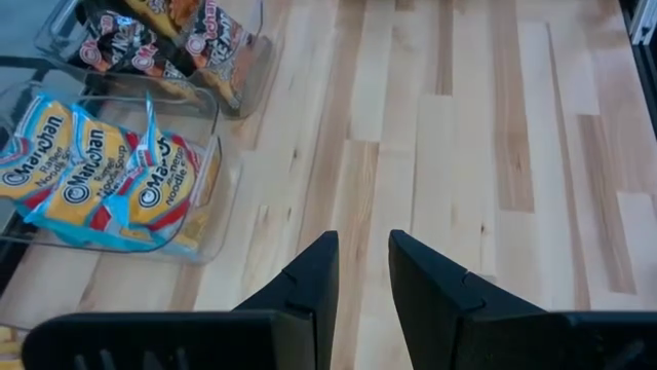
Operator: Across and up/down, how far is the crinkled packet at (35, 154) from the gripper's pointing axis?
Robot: left 33.3cm, then down 3.2cm
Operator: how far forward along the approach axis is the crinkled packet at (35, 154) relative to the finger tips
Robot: 25.0cm
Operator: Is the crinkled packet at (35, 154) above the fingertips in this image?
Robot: yes
